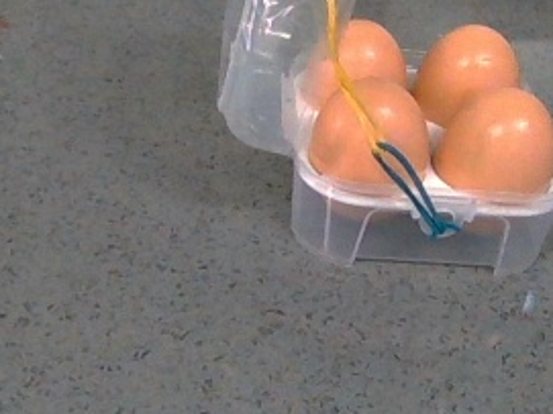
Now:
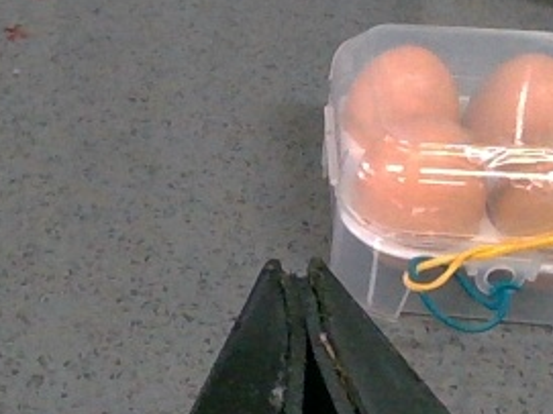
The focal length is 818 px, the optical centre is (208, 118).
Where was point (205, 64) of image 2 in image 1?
[177, 48]
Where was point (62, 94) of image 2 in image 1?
[42, 77]
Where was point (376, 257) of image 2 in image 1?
[329, 206]
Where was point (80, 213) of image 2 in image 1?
[61, 180]
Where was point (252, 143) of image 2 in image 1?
[220, 117]
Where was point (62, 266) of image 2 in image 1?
[44, 225]
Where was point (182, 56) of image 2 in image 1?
[155, 41]
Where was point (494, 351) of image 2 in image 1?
[440, 290]
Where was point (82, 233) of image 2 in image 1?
[63, 197]
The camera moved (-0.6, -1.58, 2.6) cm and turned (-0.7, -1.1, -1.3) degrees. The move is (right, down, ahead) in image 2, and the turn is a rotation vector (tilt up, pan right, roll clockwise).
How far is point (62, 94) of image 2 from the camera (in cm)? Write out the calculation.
In image 1: (42, 77)
Lens distortion: small
Without the rotation = (42, 77) rotated by (0.7, 1.1, 1.3) degrees = (59, 64)
Shift in y = 64 - 94 = -30 px
Pixels from centre = 64 - 118 = -54 px
Depth = (focal length * move down - pixels from centre * move ahead) / shift = (818 * (-1.58) - (-54) * 2.6) / (-30) = (-1292.44 - (-140.4)) / (-30) = -1152.04 / (-30) = 38.4 cm
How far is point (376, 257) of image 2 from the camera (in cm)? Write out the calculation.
In image 1: (329, 206)
Lens distortion: small
Without the rotation = (329, 206) rotated by (0.7, 1.1, 1.3) degrees = (343, 199)
Shift in y = 199 - 257 = -58 px
Pixels from centre = 199 - 118 = 81 px
Depth = (focal length * move down - pixels from centre * move ahead) / shift = (818 * (-1.58) - 81 * 2.6) / (-58) = (-1292.44 - 210.6) / (-58) = -1503.04 / (-58) = 25.9 cm
